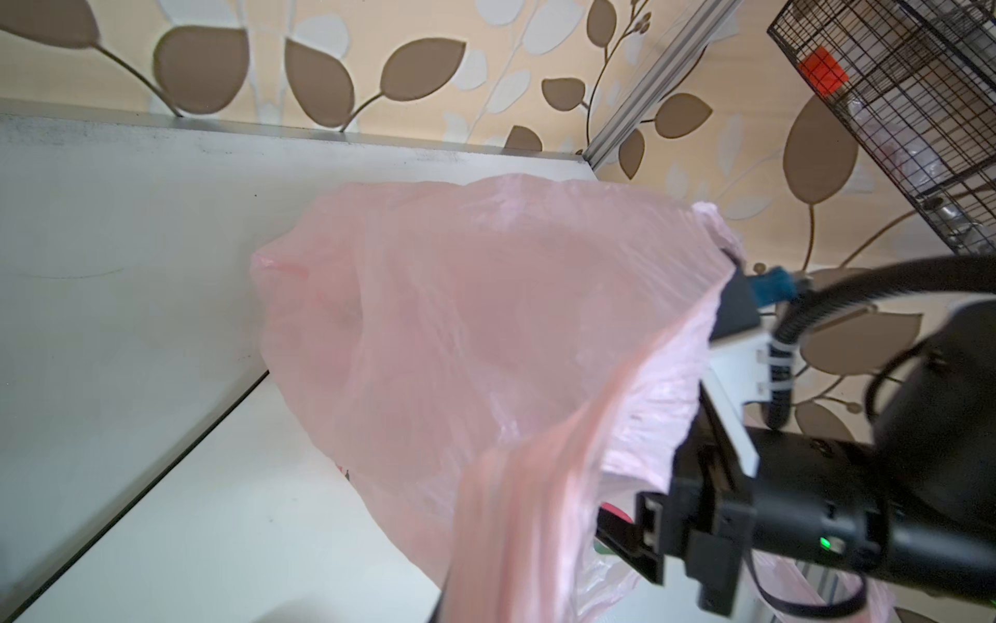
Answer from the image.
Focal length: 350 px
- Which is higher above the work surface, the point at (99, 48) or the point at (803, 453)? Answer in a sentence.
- Of the point at (99, 48) and the point at (803, 453), the point at (803, 453) is higher.
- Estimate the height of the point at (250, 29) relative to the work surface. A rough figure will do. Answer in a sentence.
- The point at (250, 29) is 8cm above the work surface.
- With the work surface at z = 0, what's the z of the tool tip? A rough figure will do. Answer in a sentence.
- The tool tip's height over the work surface is 22cm.
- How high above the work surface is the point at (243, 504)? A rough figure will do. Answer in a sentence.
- The point at (243, 504) is 0cm above the work surface.
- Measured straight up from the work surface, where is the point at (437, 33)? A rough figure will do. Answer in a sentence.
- Measured up from the work surface, the point at (437, 33) is at 12cm.
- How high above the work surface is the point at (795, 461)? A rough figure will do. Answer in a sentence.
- Measured up from the work surface, the point at (795, 461) is at 23cm.
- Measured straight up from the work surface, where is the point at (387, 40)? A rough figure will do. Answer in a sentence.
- Relative to the work surface, the height of the point at (387, 40) is 10cm.
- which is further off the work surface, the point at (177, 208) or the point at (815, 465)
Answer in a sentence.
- The one that's higher is the point at (815, 465).
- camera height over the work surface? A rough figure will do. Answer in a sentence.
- The camera is 32cm above the work surface.
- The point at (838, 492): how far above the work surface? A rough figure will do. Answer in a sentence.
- Relative to the work surface, the height of the point at (838, 492) is 24cm.
